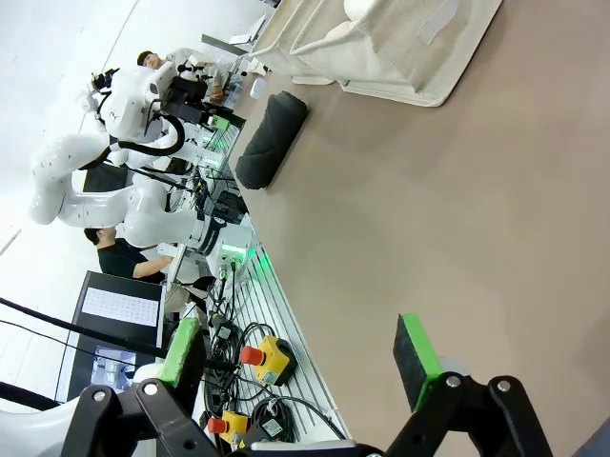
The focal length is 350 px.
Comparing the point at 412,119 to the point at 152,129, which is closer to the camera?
the point at 412,119

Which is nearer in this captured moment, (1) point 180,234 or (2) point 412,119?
(2) point 412,119

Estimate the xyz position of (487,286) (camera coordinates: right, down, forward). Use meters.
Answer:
(0.140, 0.039, 0.239)

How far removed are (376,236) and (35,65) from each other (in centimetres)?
509.7

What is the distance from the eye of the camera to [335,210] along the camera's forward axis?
46.2 cm

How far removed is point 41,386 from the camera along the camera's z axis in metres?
2.42

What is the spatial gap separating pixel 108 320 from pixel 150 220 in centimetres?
51.6

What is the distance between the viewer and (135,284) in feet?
4.39

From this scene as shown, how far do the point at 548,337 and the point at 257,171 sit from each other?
1.947 ft

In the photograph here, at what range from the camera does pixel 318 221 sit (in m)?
0.49

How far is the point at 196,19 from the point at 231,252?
13.395ft

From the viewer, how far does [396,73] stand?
1.051ft

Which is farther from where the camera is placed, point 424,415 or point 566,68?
point 566,68

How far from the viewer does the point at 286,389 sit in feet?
2.19

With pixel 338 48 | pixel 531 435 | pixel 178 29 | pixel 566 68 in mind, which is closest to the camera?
pixel 531 435

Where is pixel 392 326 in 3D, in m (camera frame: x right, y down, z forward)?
(0.081, 0.085, 0.311)

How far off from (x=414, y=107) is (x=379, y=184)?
106mm

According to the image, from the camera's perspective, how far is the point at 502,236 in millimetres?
241

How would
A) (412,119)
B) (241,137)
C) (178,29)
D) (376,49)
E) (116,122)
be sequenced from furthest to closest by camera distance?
(178,29)
(241,137)
(116,122)
(412,119)
(376,49)

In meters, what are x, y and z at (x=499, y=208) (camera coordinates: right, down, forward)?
(0.157, -0.022, 0.249)

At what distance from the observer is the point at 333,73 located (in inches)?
17.99

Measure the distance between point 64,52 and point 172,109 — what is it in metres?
4.40

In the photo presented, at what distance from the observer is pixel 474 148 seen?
290 mm
